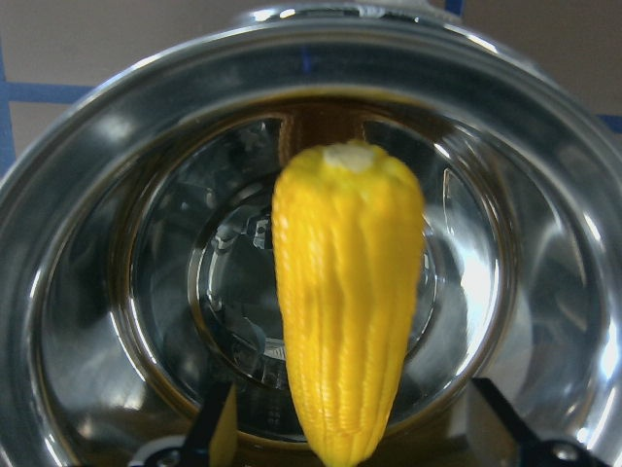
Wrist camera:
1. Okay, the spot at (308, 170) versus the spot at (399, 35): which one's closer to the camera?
The spot at (399, 35)
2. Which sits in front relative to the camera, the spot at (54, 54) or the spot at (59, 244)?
The spot at (59, 244)
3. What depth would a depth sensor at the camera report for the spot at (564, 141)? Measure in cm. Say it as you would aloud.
Thirteen centimetres
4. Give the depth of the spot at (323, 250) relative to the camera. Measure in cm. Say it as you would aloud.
Fifteen centimetres
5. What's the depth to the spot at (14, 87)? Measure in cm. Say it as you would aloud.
Twenty-four centimetres
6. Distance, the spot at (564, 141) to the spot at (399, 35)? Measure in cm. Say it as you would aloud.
Six centimetres
